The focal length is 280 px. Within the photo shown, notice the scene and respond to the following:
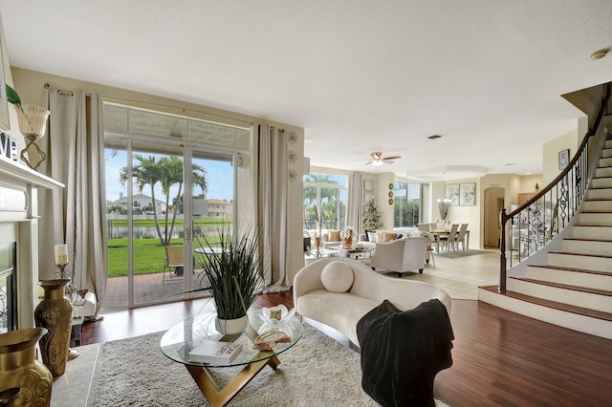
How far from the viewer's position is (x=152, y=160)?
3852 millimetres

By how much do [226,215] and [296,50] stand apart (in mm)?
2617

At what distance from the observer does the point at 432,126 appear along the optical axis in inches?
187

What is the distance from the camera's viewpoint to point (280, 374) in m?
2.17

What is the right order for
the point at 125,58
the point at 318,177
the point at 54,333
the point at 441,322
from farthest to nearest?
the point at 318,177 > the point at 125,58 > the point at 54,333 > the point at 441,322

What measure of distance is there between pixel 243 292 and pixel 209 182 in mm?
2642

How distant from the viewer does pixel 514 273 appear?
13.1 ft

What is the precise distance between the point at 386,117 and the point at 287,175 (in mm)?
1808

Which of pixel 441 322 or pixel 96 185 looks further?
pixel 96 185

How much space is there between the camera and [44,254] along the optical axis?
2936 millimetres

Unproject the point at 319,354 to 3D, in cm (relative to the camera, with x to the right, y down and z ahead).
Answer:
(12, 132, 247)

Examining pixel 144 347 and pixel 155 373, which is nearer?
pixel 155 373

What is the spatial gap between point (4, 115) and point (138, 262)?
2454mm

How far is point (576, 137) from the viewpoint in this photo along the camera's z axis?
4969 mm

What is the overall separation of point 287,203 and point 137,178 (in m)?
2.17

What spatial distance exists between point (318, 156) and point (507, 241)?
25.8ft

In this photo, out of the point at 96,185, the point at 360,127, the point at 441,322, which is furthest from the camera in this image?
the point at 360,127

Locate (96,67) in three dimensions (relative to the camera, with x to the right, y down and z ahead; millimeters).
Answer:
(-2159, -1402, 2916)

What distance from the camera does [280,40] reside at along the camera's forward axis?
243 centimetres

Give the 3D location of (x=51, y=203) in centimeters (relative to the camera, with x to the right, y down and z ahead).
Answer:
(-267, 1, 297)

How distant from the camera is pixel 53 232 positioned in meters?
2.97

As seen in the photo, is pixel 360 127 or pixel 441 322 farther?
pixel 360 127

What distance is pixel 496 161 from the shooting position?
7.91m
